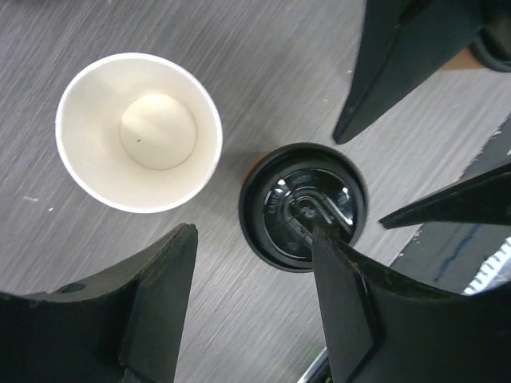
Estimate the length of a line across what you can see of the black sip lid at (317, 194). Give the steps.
Physical size ≈ 8.3 cm
Edge pixels: (247, 238), (358, 169)
Size in the image = √((358 - 247)² + (238 - 169)²) = 131 px
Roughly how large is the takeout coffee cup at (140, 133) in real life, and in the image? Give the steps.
Physical size ≈ 8.6 cm
Edge pixels: (63, 95), (213, 170)
Size in the image = √((213 - 63)² + (170 - 95)²) = 168 px
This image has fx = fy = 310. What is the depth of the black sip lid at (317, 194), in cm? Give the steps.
Distance from the camera = focal length · physical size / size in the image = 310 · 8.3 / 131 = 19.6 cm
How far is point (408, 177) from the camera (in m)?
0.326
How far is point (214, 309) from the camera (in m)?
0.321
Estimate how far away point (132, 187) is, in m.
0.200
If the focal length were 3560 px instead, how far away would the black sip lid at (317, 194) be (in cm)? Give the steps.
Distance from the camera = focal length · physical size / size in the image = 3560 · 8.3 / 131 = 225.6 cm
